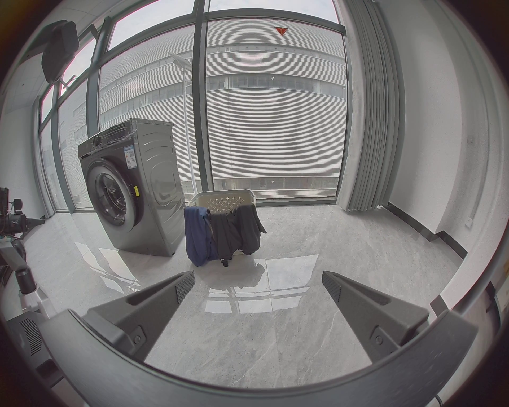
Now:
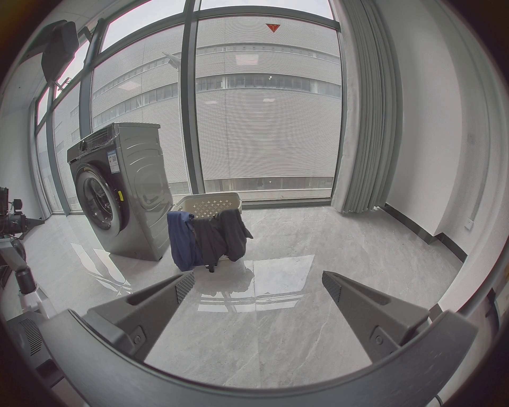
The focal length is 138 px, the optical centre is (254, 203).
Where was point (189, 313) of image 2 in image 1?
[205, 306]
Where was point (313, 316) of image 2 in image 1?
[325, 306]
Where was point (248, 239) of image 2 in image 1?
[262, 234]
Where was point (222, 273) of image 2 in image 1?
[236, 267]
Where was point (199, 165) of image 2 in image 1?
[209, 163]
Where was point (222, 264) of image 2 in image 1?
[236, 258]
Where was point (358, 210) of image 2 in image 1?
[362, 208]
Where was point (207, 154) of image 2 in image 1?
[217, 153]
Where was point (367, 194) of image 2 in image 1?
[370, 193]
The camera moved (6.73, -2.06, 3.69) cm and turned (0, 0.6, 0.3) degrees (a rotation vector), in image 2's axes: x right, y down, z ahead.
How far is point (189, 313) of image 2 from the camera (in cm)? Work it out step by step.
Same point in image 1: (205, 306)
Lens distortion: too large to triangulate
Depth by eye ≈ 49.0 cm
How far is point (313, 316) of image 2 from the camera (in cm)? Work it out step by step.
Same point in image 1: (325, 306)
Lens distortion: too large to triangulate
Depth by eye ≈ 47.5 cm
